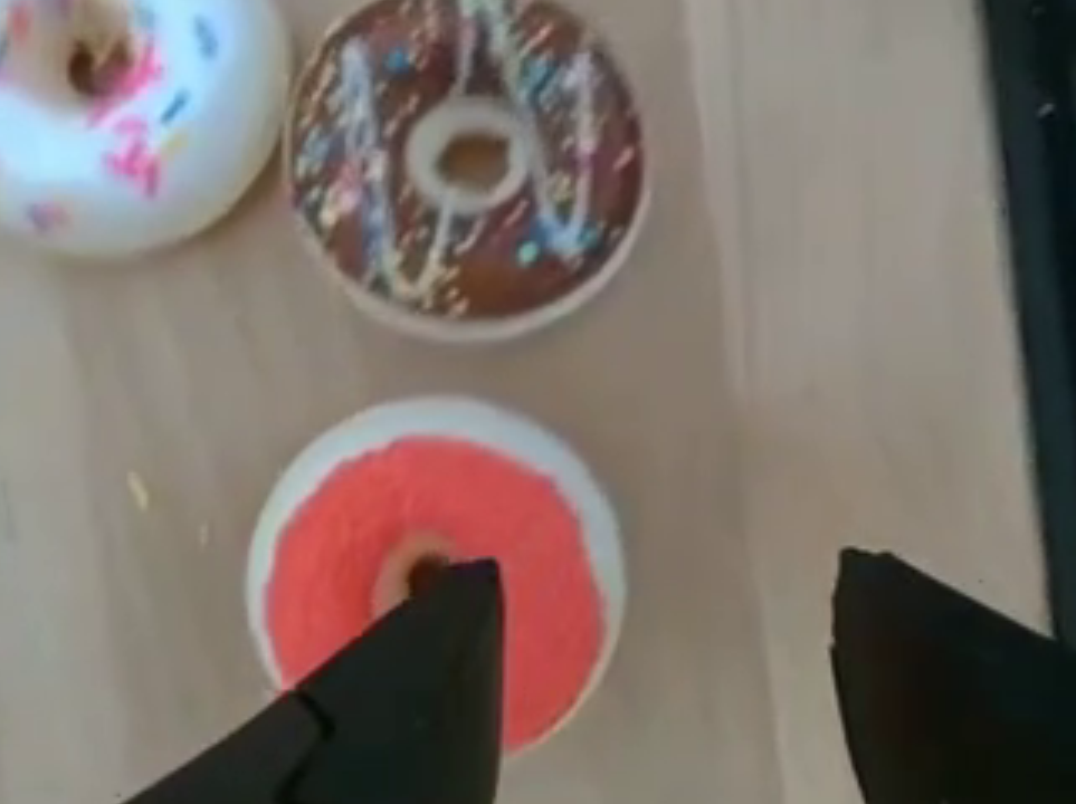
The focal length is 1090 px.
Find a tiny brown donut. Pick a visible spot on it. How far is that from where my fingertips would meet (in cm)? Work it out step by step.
Where the fingertips would meet: pixel (659, 580), depth ≈ 11.0 cm
Tiny brown donut: pixel (464, 61), depth ≈ 14.2 cm
Ahead = object depth − fingertip depth = 14.2 − 11.0 = 3.2 cm
Right of the fingertips ≈ -2.2 cm
Down from the fingertips ≈ -6.2 cm
Total distance = √(ahead² + right² + down²) = √(3.2² + (-2.2)² + (-6.2)²) = 7.3 cm
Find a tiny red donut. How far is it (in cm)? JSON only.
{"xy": [440, 487], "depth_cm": 13.9}
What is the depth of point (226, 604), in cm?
15.7
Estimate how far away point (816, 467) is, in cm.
16.5
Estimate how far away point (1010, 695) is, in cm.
7.3
